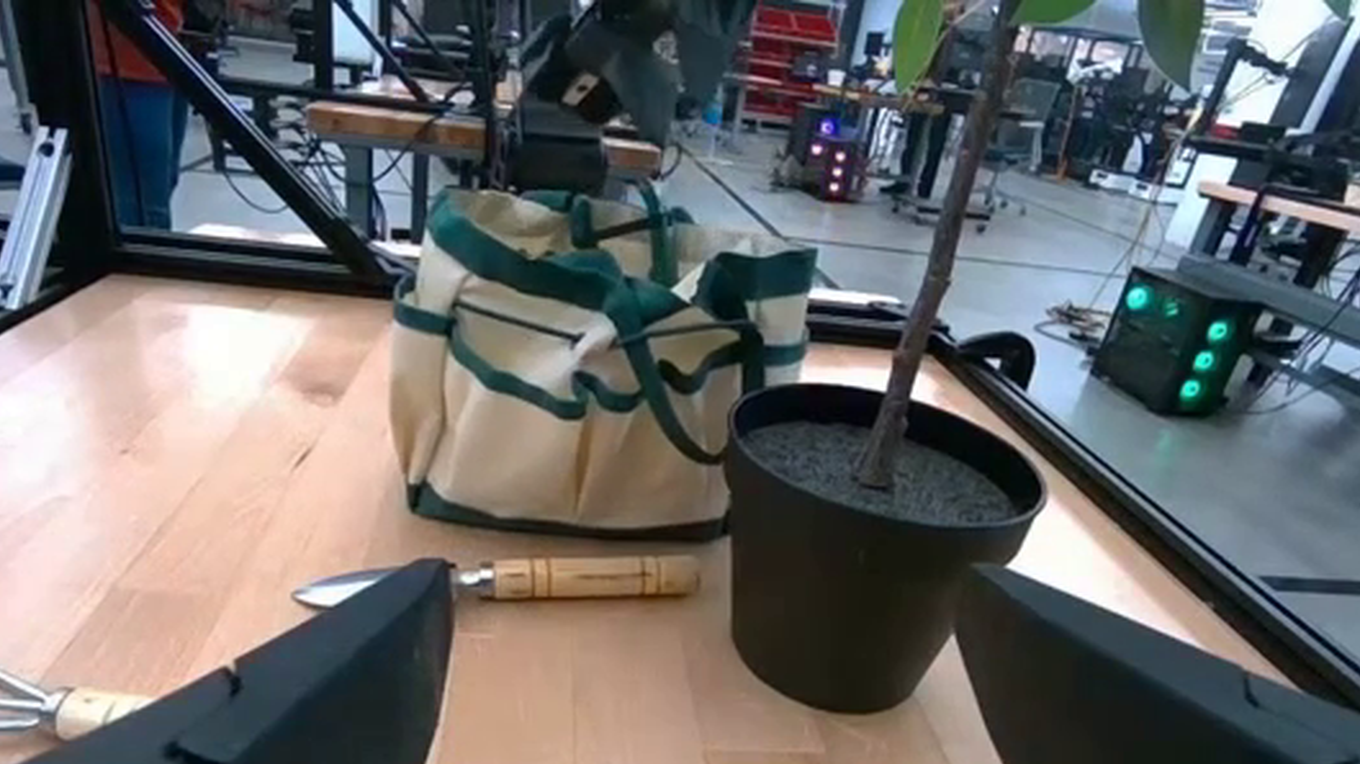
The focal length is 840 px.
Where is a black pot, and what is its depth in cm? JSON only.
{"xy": [849, 574], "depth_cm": 28.6}
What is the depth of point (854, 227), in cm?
451.9
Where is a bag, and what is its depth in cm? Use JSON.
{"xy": [597, 317], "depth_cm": 33.4}
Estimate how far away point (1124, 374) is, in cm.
320.7
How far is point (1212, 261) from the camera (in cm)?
310.5
